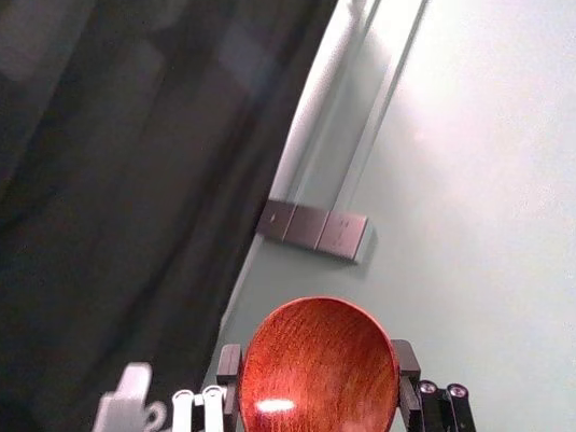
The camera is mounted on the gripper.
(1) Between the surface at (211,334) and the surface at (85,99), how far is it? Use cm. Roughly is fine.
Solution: About 54 cm apart.
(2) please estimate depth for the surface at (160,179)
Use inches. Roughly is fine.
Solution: Looks like 34 in.
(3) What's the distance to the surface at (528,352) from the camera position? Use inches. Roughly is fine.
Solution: Approximately 25 in.
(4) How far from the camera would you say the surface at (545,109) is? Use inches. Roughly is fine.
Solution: I'd say 30 in.
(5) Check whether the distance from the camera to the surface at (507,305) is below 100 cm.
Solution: yes
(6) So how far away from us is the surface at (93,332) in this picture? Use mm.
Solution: The depth is 815 mm.
